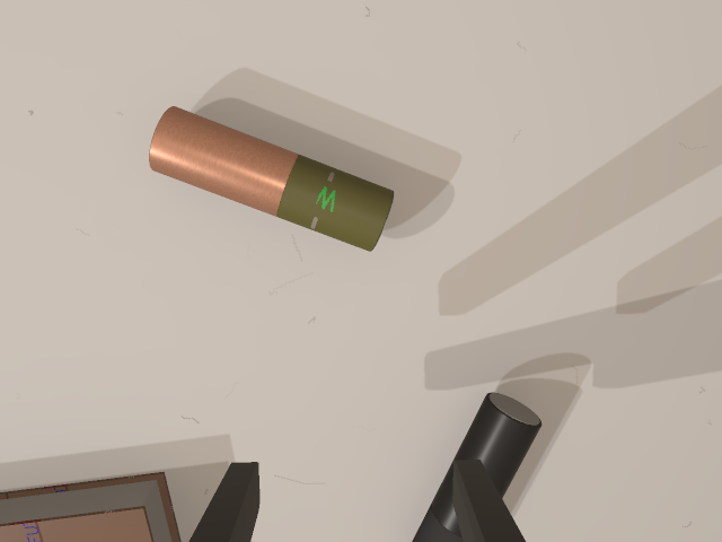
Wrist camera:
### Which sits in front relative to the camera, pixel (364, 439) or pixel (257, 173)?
Pixel (257, 173)

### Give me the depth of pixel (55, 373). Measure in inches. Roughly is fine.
5 in

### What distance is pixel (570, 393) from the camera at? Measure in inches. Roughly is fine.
5 in

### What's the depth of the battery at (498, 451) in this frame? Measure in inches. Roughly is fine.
5 in

